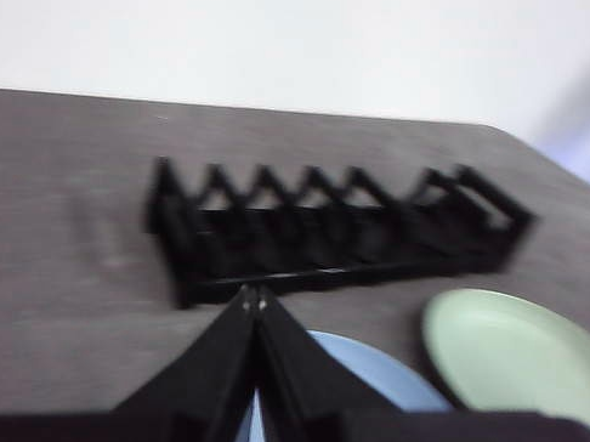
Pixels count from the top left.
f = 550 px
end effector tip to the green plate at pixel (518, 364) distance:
45.0 cm
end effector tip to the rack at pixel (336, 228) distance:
42.0 cm
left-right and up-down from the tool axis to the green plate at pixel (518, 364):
right 23.6 cm / down 24.4 cm
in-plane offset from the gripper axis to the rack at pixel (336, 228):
right 8.1 cm / down 15.0 cm
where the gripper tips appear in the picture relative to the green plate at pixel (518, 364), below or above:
above
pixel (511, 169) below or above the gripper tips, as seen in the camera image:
above
